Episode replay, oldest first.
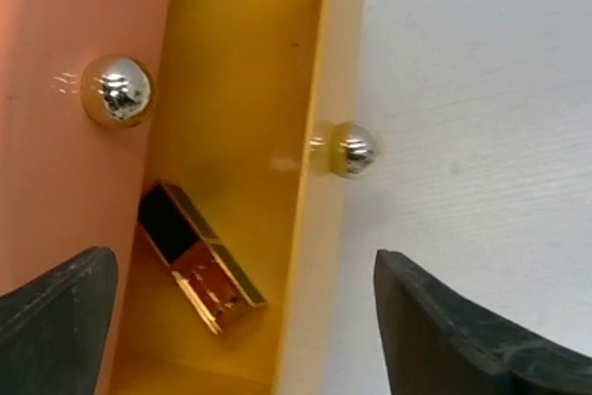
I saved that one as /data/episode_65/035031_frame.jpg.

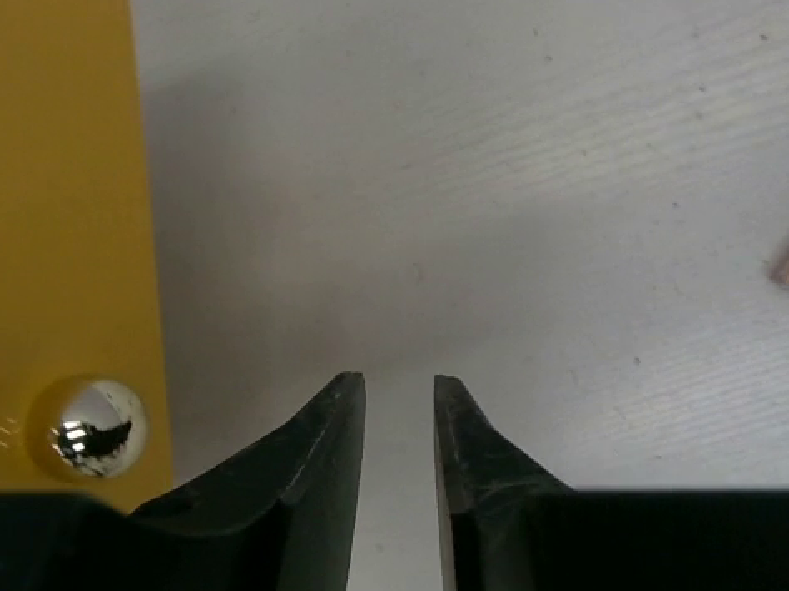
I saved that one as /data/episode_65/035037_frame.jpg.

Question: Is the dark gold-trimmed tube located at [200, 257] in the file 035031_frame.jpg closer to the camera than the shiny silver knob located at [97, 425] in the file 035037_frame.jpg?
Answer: no

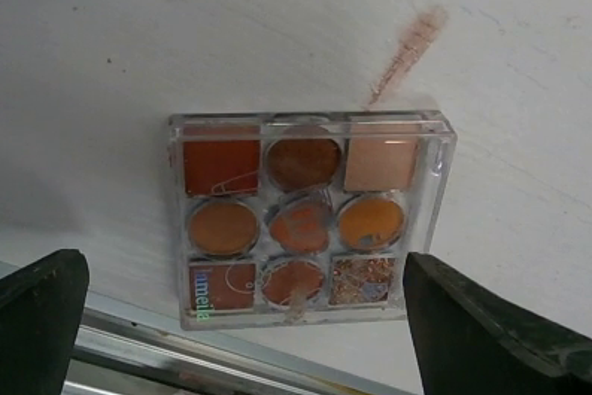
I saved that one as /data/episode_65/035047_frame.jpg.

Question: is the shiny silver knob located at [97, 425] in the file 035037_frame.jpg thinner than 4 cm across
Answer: yes

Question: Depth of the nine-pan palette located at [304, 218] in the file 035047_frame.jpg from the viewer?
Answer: 16.0 cm

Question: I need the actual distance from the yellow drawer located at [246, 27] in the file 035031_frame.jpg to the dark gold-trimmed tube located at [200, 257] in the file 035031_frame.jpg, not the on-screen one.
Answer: 11.7 cm

